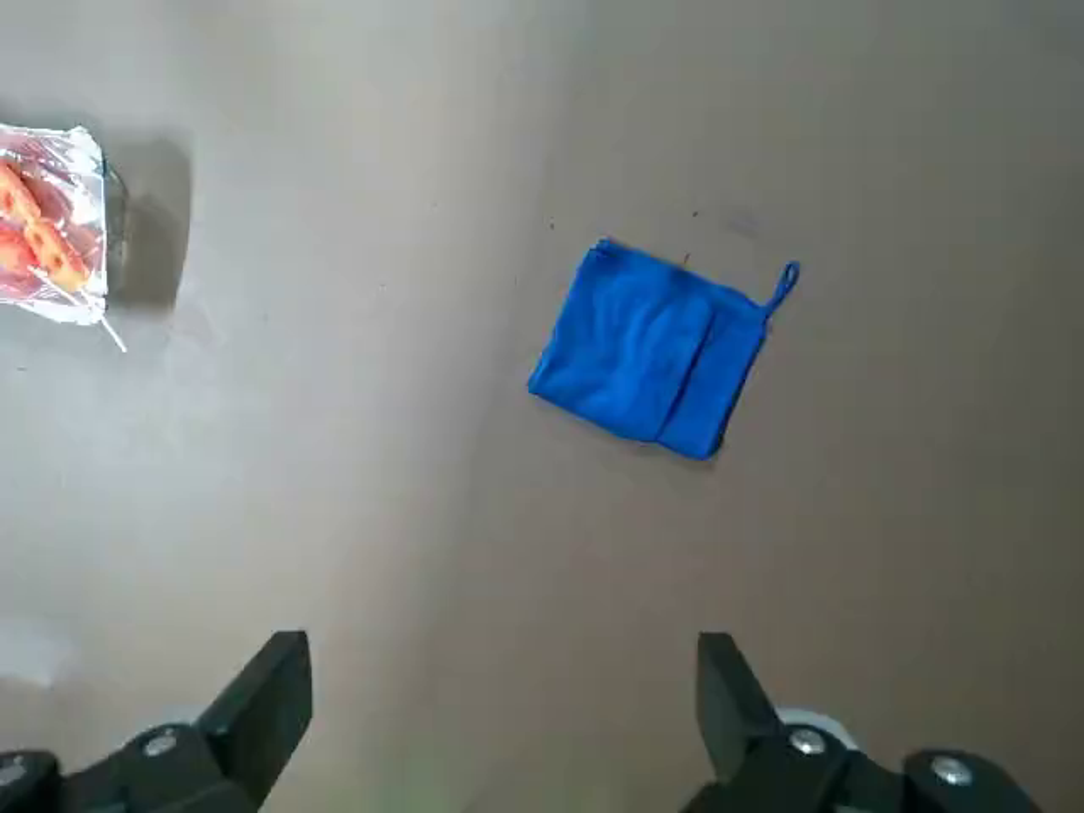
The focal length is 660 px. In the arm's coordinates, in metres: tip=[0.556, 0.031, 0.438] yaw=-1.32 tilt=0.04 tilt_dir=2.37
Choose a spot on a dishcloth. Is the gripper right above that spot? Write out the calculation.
Dishcloth: pixel (654, 348)
Going straight down, the gripper lands at: (552, 404)
Gap right in the picture: about 0.089 m
Gap up in the picture: about 0.050 m
Picture right, in the arm's axes = (cos(yaw), sin(yaw)) = (cos(-1.32), sin(-1.32)) = (0.248, -0.969)
Picture up, in the arm's axes = (-sin(yaw), cos(yaw)) = (0.969, 0.248)
Move = gap right * picture right + gap up * picture up = 0.089 * (0.248, -0.969) + 0.050 * (0.969, 0.248) = (0.071, -0.074) m
Target = tip + move = (0.556, 0.031) + (0.071, -0.074) = (0.627, -0.043) m
Distance to move = sqrt(0.071^2 + (-0.074)^2) = 0.103 m
Lined up (within 0.02 m)? 0.103 >= 0.02, so no
